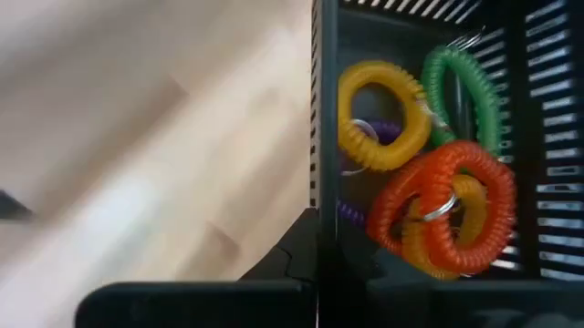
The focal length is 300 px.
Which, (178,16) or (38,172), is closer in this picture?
(38,172)

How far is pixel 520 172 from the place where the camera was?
0.187 metres

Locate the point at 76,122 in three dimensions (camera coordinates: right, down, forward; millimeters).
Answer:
(-182, -37, 245)

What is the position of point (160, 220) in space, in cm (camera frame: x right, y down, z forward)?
(-11.5, 4.6, 25.4)

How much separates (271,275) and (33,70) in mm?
296

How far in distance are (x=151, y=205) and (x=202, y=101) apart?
0.363 feet

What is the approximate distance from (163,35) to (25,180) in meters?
0.175

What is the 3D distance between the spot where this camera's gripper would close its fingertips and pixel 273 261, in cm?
4.6

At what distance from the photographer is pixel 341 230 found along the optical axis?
0.277ft

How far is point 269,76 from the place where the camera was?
33.2 centimetres

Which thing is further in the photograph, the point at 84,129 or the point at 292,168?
the point at 292,168

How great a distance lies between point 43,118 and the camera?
23.6 cm

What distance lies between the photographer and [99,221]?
0.772 feet

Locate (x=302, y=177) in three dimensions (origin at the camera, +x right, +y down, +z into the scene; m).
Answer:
(0.009, 0.011, 0.319)

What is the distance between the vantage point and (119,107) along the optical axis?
26.1 centimetres

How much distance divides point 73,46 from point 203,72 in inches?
4.36

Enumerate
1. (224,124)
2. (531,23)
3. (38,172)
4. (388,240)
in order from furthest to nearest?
(224,124) → (38,172) → (531,23) → (388,240)

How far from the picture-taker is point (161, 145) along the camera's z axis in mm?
268

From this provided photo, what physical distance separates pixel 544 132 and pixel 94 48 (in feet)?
1.163

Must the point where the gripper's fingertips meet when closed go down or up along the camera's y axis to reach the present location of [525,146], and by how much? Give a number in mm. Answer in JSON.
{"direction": "up", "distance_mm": 32}

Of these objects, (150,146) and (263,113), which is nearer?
(150,146)

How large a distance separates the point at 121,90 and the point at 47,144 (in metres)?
0.073

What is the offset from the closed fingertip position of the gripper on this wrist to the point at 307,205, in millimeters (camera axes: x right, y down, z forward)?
(5, 22, 204)

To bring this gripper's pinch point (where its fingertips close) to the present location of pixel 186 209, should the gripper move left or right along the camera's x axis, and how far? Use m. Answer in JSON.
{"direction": "left", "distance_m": 0.106}

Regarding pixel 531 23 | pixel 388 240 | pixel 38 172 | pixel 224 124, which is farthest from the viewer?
pixel 224 124

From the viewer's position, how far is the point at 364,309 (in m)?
0.060

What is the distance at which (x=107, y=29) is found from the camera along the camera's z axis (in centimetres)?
27.3
